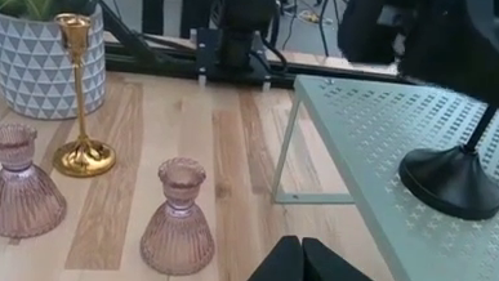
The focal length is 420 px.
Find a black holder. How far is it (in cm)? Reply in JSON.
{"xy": [445, 178], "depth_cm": 26.3}
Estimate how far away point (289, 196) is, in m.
0.486
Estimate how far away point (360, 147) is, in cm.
30.4
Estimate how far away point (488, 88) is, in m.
0.197
